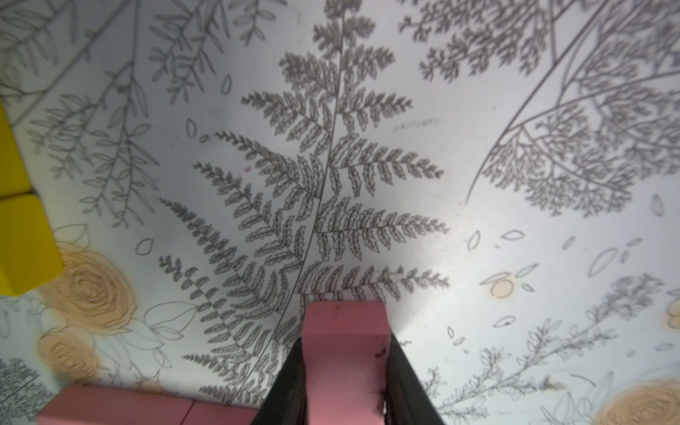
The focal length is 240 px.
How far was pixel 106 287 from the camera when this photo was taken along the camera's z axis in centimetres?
9.5

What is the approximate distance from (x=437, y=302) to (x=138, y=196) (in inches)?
4.39

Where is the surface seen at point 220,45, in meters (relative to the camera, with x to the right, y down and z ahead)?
(-0.034, -0.043, 0.065)

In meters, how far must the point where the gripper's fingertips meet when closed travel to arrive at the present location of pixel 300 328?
0.02

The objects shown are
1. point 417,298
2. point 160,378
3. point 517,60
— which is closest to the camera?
point 517,60

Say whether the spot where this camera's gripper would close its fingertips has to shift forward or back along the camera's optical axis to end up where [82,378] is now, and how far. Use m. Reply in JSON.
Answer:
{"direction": "forward", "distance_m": 0.018}

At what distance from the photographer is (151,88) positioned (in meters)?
0.07

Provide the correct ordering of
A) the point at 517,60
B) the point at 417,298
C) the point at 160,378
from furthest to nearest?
the point at 160,378 → the point at 417,298 → the point at 517,60

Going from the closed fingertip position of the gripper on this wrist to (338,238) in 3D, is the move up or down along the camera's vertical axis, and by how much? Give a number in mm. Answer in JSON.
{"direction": "up", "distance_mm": 43}

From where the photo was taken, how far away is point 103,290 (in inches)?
3.74

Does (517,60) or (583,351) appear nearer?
(517,60)

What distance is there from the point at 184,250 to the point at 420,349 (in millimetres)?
98

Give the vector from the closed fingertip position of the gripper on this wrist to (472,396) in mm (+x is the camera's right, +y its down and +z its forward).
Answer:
(56, 24, 9)

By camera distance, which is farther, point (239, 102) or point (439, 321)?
point (439, 321)

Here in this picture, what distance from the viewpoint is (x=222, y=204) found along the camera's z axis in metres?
0.08

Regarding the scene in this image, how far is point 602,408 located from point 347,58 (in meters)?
0.17

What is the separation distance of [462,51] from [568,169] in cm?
4.6

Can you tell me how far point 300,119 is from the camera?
7.0 centimetres

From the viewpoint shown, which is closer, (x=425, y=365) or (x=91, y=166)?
(x=91, y=166)

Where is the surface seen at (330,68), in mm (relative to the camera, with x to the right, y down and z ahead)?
(-3, -37, 66)

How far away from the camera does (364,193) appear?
0.08 metres

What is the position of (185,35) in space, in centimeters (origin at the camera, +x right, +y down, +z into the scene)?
(-4.3, -4.5, 6.5)

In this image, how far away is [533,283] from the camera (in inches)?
3.32

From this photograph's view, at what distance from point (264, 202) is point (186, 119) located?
32 mm

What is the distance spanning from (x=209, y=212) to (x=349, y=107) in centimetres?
5.7

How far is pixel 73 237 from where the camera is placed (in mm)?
88

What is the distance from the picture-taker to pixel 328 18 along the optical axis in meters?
0.06
